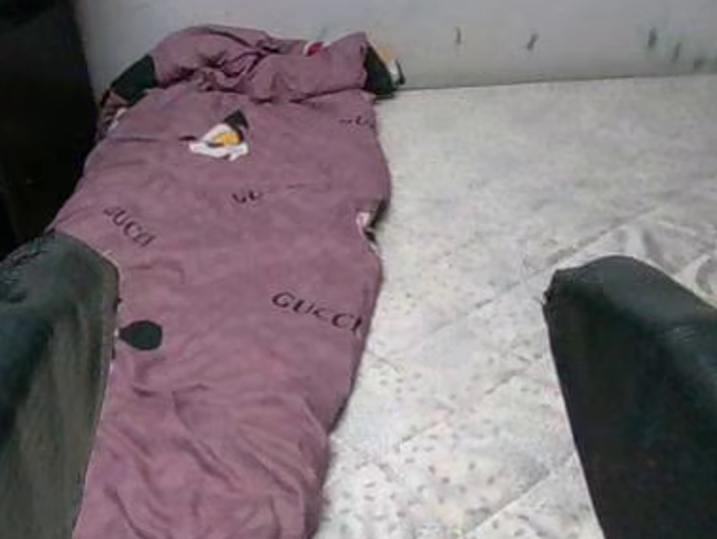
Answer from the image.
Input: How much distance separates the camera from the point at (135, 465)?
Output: Roughly 60.2 cm.
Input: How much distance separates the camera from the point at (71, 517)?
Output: Roughly 8.1 cm.
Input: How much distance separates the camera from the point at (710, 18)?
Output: Roughly 126.3 cm.
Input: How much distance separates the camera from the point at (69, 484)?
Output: Roughly 8.0 cm.
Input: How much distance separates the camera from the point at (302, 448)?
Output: Roughly 60.1 cm.
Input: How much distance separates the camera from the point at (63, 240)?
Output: Roughly 8.9 cm.
